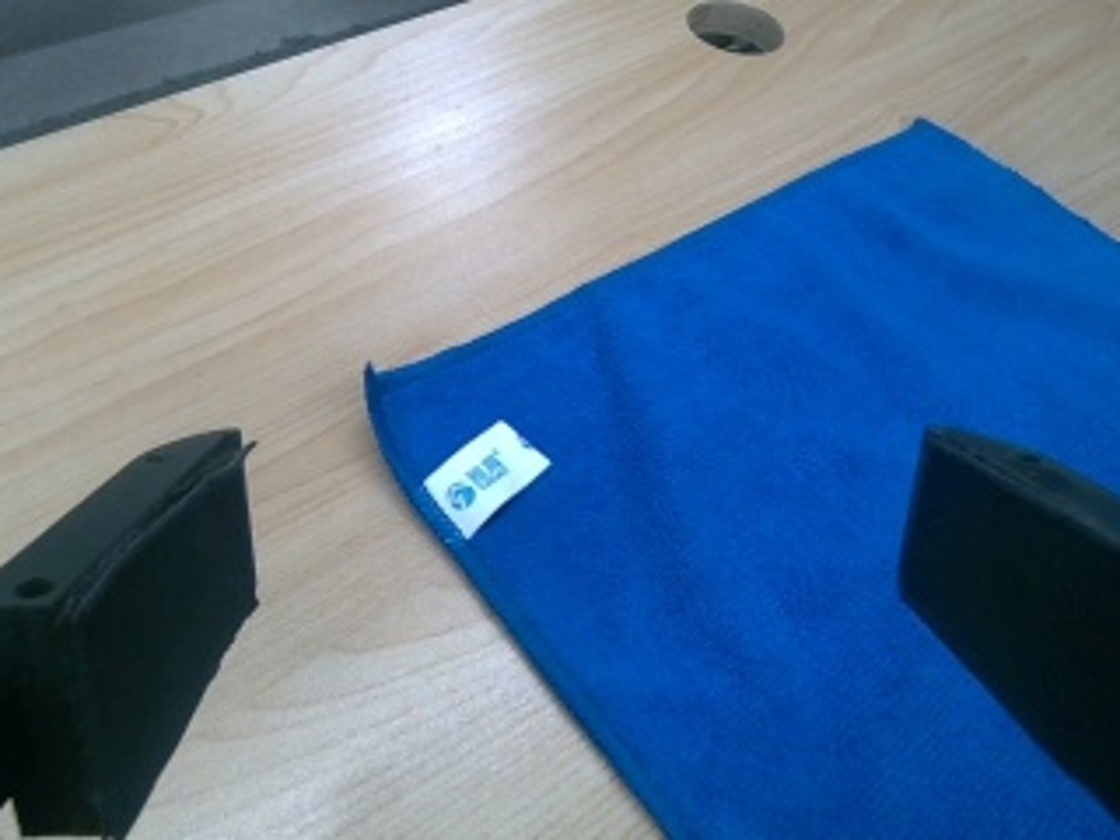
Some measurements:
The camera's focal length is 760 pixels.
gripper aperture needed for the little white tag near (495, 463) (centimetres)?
About 2.0 cm
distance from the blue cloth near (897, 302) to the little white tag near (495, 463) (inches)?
About 6.5 in
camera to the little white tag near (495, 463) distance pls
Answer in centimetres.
About 22.1 cm
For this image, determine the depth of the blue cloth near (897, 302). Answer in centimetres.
About 27.3 cm
